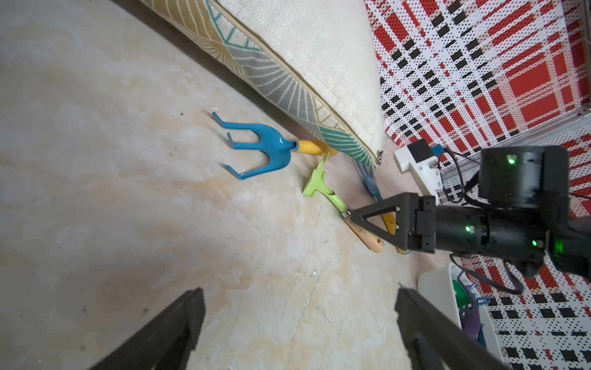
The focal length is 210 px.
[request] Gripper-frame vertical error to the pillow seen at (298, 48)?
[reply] Up by 106 mm.
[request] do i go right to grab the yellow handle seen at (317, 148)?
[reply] Yep.
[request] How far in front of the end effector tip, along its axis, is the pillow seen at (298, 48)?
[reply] 167 mm.
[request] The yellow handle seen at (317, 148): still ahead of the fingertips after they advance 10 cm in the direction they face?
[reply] Yep.
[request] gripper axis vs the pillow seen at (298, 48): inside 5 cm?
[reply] Nope.
